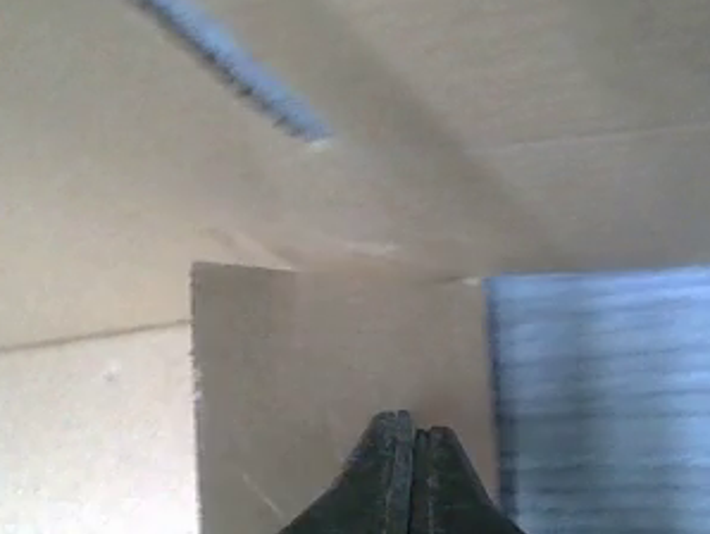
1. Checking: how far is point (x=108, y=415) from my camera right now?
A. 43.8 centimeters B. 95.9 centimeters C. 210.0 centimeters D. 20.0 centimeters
D.
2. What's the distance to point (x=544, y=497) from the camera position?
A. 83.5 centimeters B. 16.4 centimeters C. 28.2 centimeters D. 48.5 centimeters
B.
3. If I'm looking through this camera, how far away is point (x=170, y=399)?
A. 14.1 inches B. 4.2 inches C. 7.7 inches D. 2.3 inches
C.
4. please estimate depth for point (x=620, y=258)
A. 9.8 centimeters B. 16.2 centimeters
B.
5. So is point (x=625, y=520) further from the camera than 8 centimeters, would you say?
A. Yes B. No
A.
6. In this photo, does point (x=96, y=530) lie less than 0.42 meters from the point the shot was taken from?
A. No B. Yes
B.
